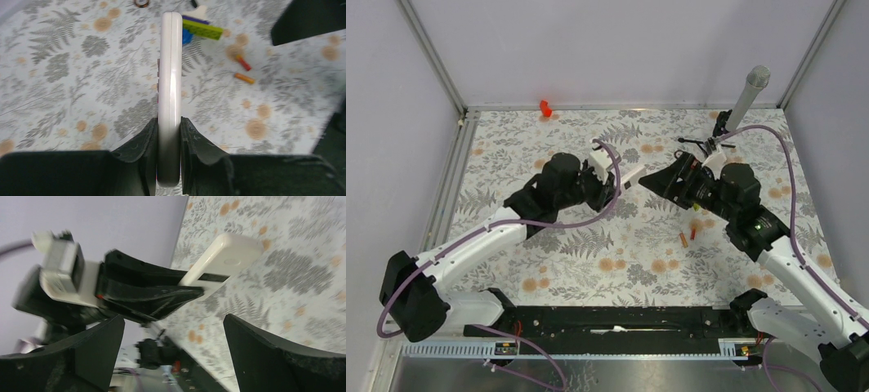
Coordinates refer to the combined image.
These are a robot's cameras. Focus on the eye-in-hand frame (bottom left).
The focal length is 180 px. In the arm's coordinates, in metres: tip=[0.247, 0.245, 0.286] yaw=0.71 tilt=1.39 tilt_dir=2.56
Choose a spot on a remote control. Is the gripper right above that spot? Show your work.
Remote control: at (228, 257)
Where the gripper would land: (314, 339)
Error right in the image ≈ 0.027 m, ignoring height (the point only appears left of the landing spot because of the viewpoint)
Error up in the image ≈ 0.061 m
Image right, in the arm's axes = (cos(yaw), sin(yaw)) = (cos(0.71), sin(0.71)) = (0.758, 0.652)
Image up, in the arm's axes = (-sin(yaw), cos(yaw)) = (-0.652, 0.758)
Move = error right * image right + error up * image up = 0.027 * (0.758, 0.652) + 0.061 * (-0.652, 0.758) = (-0.019, 0.064) m
Target = tip + move = (0.247, 0.245) + (-0.019, 0.064) = (0.228, 0.309) m
Distance to move = sqrt((-0.019)^2 + 0.064^2) = 0.067 m
Lined up (within 0.02 m)? 0.067 >= 0.02, so no
